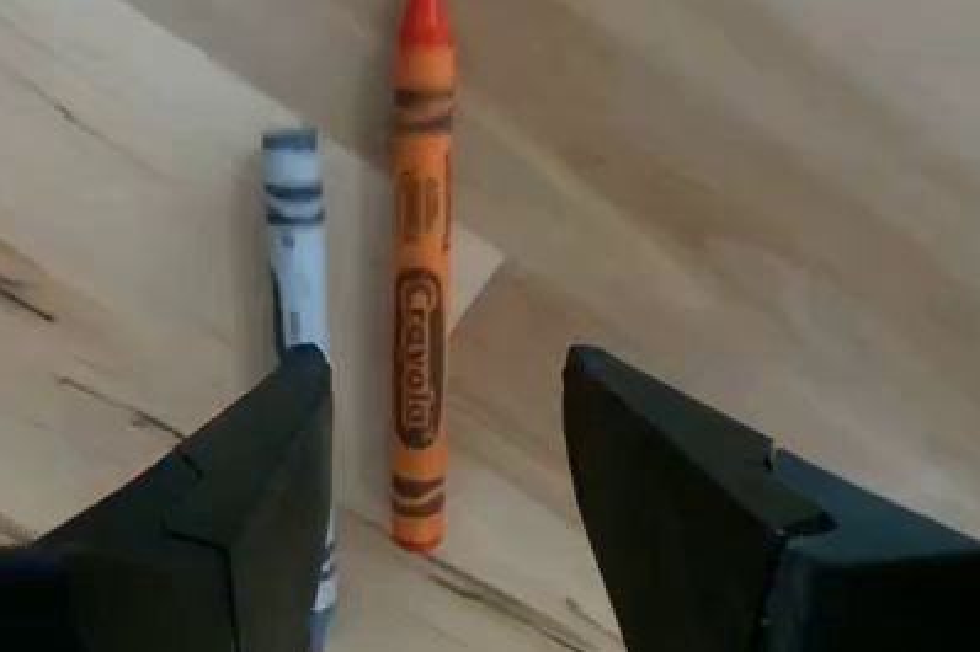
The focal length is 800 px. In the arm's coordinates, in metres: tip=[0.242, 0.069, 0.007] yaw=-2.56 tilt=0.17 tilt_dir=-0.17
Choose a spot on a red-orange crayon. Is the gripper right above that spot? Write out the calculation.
Red-orange crayon: at (422, 259)
Spot straight below the gripper: (466, 333)
Offset right in the picture ≈ -0.007 m
Offset up in the picture ≈ 0.013 m
Picture right, in the arm's axes = (cos(yaw), sin(yaw)) = (cos(-2.56), sin(-2.56)) = (-0.836, -0.549)
Picture up, in the arm's axes = (-sin(yaw), cos(yaw)) = (0.549, -0.836)
Move = offset right × picture right + offset up × picture up = -0.007 × (-0.836, -0.549) + 0.013 × (0.549, -0.836) = (0.013, -0.007) m
Target = tip + move = (0.242, 0.069) + (0.013, -0.007) = (0.255, 0.062) m
Length of the move = √(0.013² + (-0.007)²) = 0.015 m
Lined up (within 0.02 m)? 0.015 < 0.02, so yes
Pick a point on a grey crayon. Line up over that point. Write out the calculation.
Grey crayon: at (296, 259)
Spot straight below the gripper: (466, 333)
Offset right in the picture ≈ -0.026 m
Offset up in the picture ≈ 0.013 m
Picture right, in the arm's axes = (cos(yaw), sin(yaw)) = (cos(-2.56), sin(-2.56)) = (-0.836, -0.549)
Picture up, in the arm's axes = (-sin(yaw), cos(yaw)) = (0.549, -0.836)
Move = offset right × picture right + offset up × picture up = -0.026 × (-0.836, -0.549) + 0.013 × (0.549, -0.836) = (0.029, 0.003) m
Target = tip + move = (0.242, 0.069) + (0.029, 0.003) = (0.271, 0.072) m
Length of the move = √(0.029² + 0.003²) = 0.029 m
Already lined up (within 0.02 m)? 0.029 ≥ 0.02, so no
